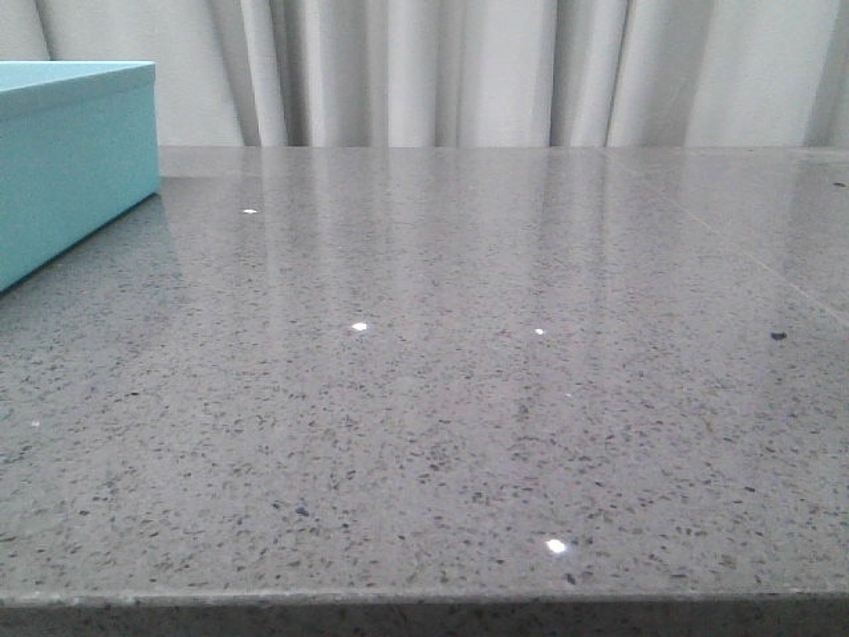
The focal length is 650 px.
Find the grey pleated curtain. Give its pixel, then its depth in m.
(234, 73), 0.788 m
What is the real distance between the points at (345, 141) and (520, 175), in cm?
21.3
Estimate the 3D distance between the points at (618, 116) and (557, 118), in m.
0.07
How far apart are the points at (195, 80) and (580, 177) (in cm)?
44.7
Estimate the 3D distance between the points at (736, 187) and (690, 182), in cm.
5.6
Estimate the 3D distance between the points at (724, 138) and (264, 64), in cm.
54.7
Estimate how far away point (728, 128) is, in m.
0.78
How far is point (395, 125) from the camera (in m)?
0.75
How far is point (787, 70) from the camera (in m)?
0.74
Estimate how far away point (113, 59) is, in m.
0.73
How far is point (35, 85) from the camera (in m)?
0.53
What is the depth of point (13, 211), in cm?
34.8
